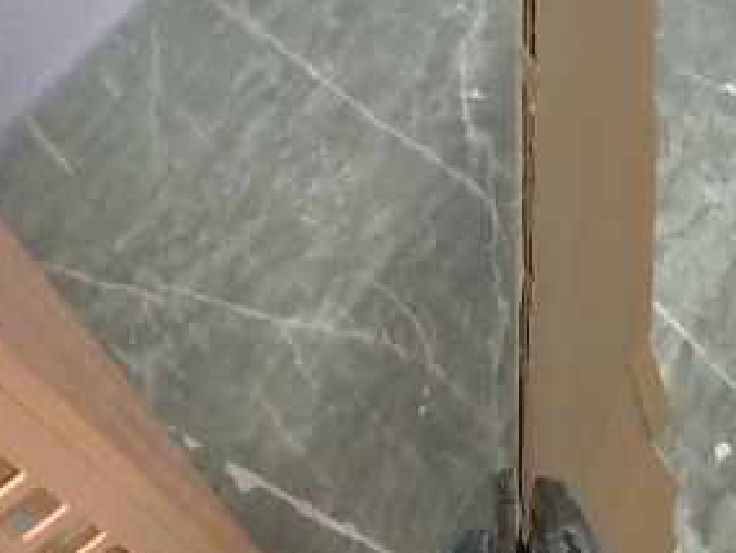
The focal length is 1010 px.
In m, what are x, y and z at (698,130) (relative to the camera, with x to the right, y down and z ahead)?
(0.184, -0.082, 0.553)

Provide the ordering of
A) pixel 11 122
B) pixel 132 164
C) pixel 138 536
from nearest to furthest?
pixel 138 536 → pixel 132 164 → pixel 11 122

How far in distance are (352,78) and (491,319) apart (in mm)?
201

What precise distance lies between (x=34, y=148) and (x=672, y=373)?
418mm

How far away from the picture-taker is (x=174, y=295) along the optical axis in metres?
0.575

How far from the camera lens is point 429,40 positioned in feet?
2.111

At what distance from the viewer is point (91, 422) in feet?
0.856

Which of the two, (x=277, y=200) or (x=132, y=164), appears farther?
(x=132, y=164)

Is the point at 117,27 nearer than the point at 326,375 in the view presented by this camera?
No

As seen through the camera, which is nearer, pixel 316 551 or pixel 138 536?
pixel 138 536

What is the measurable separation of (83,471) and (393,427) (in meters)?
0.245

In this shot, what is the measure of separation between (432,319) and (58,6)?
0.348 m

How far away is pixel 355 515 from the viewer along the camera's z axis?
47.2 centimetres

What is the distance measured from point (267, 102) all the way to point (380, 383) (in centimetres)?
21.8

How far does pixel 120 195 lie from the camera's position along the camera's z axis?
0.629 meters

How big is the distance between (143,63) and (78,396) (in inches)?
17.49

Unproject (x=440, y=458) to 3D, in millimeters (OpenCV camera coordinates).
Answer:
(34, 87, 477)

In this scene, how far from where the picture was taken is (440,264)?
1.782ft

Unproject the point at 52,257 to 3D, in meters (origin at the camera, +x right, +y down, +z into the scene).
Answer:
(-0.176, -0.009, 0.614)

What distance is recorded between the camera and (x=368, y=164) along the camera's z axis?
1.959ft

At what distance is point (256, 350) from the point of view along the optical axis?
0.541 m

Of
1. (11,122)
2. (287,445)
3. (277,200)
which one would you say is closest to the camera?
(287,445)

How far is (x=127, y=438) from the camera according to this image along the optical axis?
32.1 centimetres
